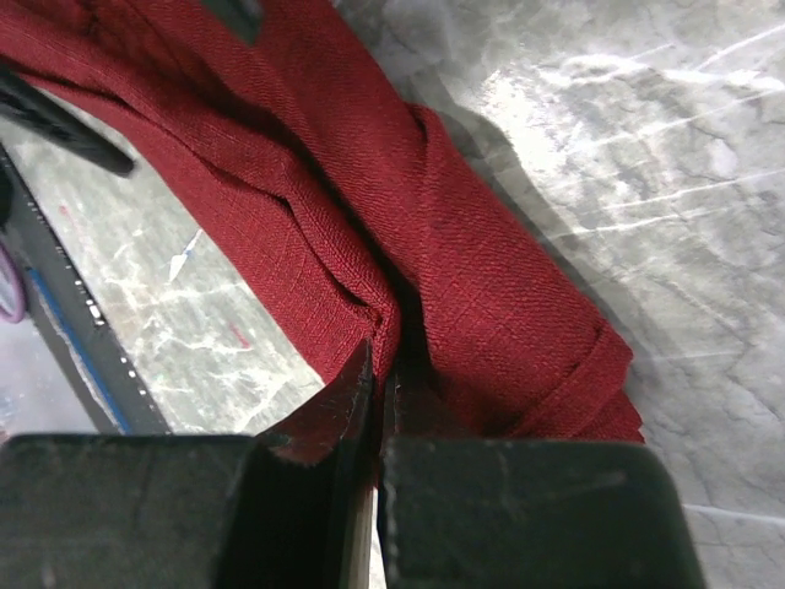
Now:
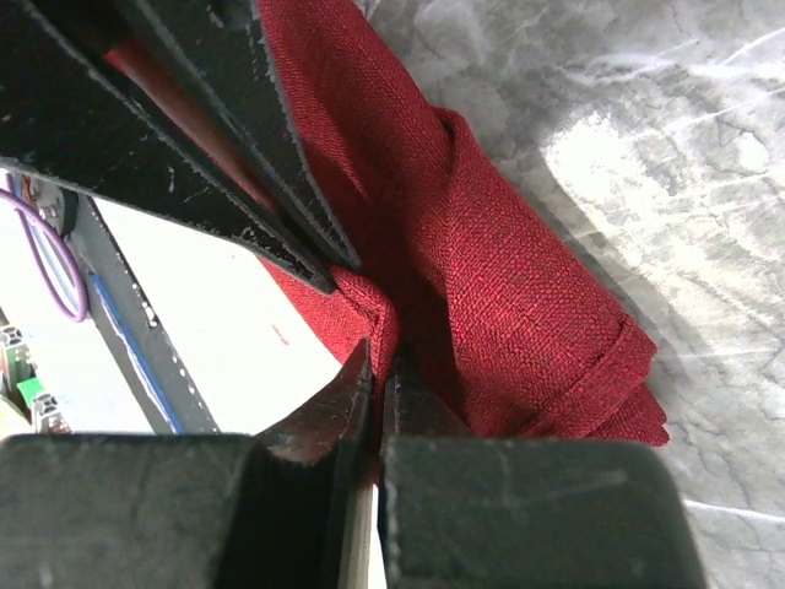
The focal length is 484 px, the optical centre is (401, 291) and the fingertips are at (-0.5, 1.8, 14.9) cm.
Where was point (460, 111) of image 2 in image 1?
[432, 108]
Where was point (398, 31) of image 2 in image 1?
[365, 21]
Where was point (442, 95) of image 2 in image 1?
[412, 90]
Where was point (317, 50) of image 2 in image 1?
[282, 41]
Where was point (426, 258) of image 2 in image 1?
[400, 261]
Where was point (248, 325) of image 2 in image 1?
[205, 325]
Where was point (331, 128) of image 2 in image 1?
[299, 123]
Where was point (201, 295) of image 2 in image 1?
[153, 292]
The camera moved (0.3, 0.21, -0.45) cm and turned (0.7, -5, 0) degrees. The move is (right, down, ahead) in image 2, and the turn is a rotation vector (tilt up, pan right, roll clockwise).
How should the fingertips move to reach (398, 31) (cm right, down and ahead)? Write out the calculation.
Same point in image 1: (365, 21)
Lens distortion: small
Corrected for the turn = (365, 21) rotated by (-0.7, 5, 0) degrees = (407, 29)
Parallax in x = 407 − 398 = 9 px, too small to triangulate
Depth ≈ 13.8 cm
Right of the camera = (x − centre x) × depth / focal length = (398 − 401) × 13.8 / 484 = -0.1 cm
Down from the camera = (y − centre y) × depth / focal length = (31 − 291) × 13.8 / 484 = -7.4 cm
Offset = (right, down, depth) − fingertips = (-0.1, -7.4, 13.8) − (-0.5, 1.8, 14.9) = (0.4, -9.2, -1.1) cm
Would the fingertips close on that exact spot? no
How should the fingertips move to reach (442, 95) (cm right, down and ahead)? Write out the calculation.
Same point in image 1: (412, 90)
Lens distortion: small
Corrected for the turn = (412, 90) rotated by (-0.7, 5, 0) degrees = (454, 96)
Parallax in x = 454 − 442 = 12 px
Pixels from centre = 454 − 401 = 53 px
Depth = (focal length × move right − pixels from centre × move ahead) / parallax = (484 × 0.3 − 53 × (-0.45)) / 12 = (145.2 − (-23.85)) / 12 = 169.05 / 12 = 14.1 cm
Right of the camera = (x − centre x) × depth / focal length = (442 − 401) × 14.1 / 484 = 1.2 cm
Down from the camera = (y − centre y) × depth / focal length = (95 − 291) × 14.1 / 484 = -5.7 cm
Offset = (right, down, depth) − fingertips = (1.2, -5.7, 14.1) − (-0.5, 1.8, 14.9) = (1.7, -7.5, -0.8) cm
Would the fingertips close on that exact spot? no
